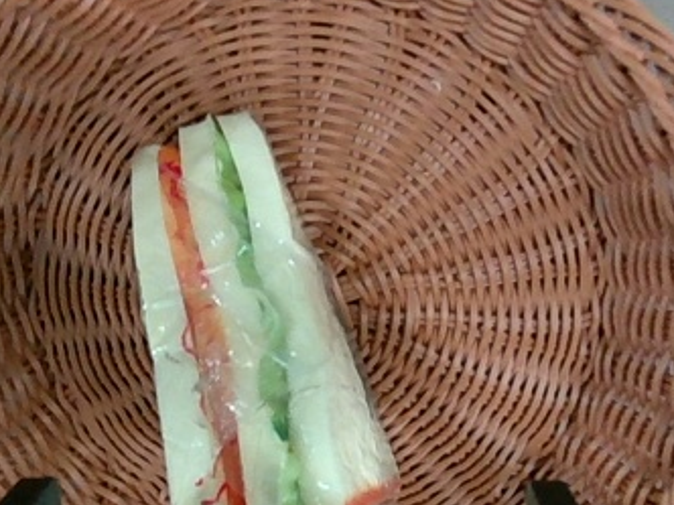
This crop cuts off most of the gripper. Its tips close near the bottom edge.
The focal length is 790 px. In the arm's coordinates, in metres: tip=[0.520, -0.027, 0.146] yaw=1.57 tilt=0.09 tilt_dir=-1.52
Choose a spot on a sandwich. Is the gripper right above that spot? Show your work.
Sandwich: pixel (250, 345)
Going straight down, the gripper lands at: (326, 408)
Offset right in the image ≈ -0.022 m
Offset up in the image ≈ 0.014 m
Image right, in the arm's axes = (cos(yaw), sin(yaw)) = (cos(1.57), sin(1.57)) = (0.001, 1.000)
Image up, in the arm's axes = (-sin(yaw), cos(yaw)) = (-1.000, 0.001)
Move = offset right × image right + offset up × image up = -0.022 × (0.001, 1.000) + 0.014 × (-1.000, 0.001) = (-0.014, -0.022) m
Target = tip + move = (0.520, -0.027) + (-0.014, -0.022) = (0.506, -0.049) m
Length of the move = √((-0.014)² + (-0.022)²) = 0.026 m
Lined up (within 0.02 m)? 0.026 ≥ 0.02, so no
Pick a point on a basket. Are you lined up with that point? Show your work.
Basket: pixel (575, 149)
Going straight down, the gripper lands at: (326, 408)
Offset right in the image ≈ 0.078 m
Offset up in the image ≈ 0.063 m
Image right, in the arm's axes = (cos(yaw), sin(yaw)) = (cos(1.57), sin(1.57)) = (0.001, 1.000)
Image up, in the arm's axes = (-sin(yaw), cos(yaw)) = (-1.000, 0.001)
Move = offset right × image right + offset up × image up = 0.078 × (0.001, 1.000) + 0.063 × (-1.000, 0.001) = (-0.063, 0.078) m
Target = tip + move = (0.520, -0.027) + (-0.063, 0.078) = (0.457, 0.051) m
Length of the move = √((-0.063)² + 0.078²) = 0.100 m
Lined up (within 0.02 m)? 0.100 ≥ 0.02, so no
